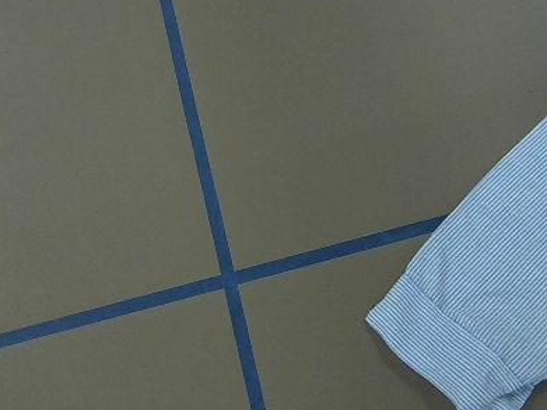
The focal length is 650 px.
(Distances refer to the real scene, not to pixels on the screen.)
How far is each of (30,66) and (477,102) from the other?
35.9 cm

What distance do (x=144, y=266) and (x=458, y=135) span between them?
0.834ft

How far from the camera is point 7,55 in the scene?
1.755 feet

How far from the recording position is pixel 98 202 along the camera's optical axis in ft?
1.641

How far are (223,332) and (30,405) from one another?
14.4cm

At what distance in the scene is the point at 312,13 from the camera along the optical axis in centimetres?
52.0

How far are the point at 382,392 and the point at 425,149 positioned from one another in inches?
7.04

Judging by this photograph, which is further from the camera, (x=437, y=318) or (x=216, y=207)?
(x=216, y=207)

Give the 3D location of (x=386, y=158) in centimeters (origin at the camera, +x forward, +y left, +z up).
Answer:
(48.8, -8.6, 3.5)

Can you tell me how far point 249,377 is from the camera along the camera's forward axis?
46.4 centimetres

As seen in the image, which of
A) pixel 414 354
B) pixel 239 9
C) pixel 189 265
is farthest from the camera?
pixel 239 9

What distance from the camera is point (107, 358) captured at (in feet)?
1.559

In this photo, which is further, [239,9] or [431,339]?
[239,9]

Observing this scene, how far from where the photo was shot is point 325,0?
521mm

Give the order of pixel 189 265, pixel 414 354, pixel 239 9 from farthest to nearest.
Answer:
pixel 239 9
pixel 189 265
pixel 414 354

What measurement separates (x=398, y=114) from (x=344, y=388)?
205mm

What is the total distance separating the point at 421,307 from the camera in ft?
1.506

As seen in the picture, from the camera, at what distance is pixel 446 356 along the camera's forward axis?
445 mm

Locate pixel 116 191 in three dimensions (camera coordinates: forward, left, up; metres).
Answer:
(0.501, 0.119, 0.011)

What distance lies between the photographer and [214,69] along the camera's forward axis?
51.6 cm

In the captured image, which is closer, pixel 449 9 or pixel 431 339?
pixel 431 339

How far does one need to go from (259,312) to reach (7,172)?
0.735 ft

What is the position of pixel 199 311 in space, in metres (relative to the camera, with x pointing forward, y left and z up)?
(0.476, 0.053, -0.076)
